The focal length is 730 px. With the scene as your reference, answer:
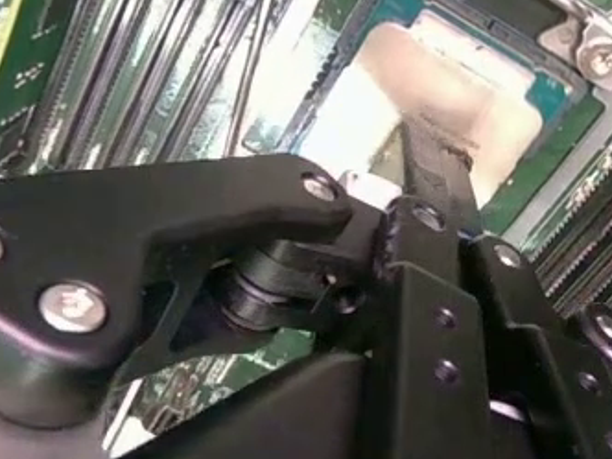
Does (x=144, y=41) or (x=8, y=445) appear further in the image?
(x=144, y=41)

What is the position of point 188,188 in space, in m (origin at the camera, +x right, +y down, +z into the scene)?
(-0.016, -0.006, 0.101)

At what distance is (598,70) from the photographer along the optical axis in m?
0.147

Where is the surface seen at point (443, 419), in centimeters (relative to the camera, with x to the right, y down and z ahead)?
(1.5, 2.0, 7.6)

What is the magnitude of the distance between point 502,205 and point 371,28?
54 mm

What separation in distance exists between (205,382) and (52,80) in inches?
3.83

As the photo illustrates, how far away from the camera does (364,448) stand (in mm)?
74

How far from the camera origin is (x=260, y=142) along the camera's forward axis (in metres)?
0.171

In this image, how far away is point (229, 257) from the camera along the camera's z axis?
10.8 cm

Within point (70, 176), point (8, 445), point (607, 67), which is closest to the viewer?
point (8, 445)

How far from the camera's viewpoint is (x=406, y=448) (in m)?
0.070

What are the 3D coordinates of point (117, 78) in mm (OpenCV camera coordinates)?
(-42, -34, 167)

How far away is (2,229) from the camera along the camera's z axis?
7.8 centimetres

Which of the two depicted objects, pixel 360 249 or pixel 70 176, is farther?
pixel 360 249

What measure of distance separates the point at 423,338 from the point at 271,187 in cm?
3.5

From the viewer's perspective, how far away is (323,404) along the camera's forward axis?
0.266 ft

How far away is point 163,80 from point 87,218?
0.086m

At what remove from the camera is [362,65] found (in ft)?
0.496

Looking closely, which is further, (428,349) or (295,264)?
(295,264)

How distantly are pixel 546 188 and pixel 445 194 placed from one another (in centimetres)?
3.9

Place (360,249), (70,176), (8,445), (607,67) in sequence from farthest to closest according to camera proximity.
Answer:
(607,67), (360,249), (70,176), (8,445)

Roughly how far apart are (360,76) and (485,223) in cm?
5.0

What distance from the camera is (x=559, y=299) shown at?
0.183 m
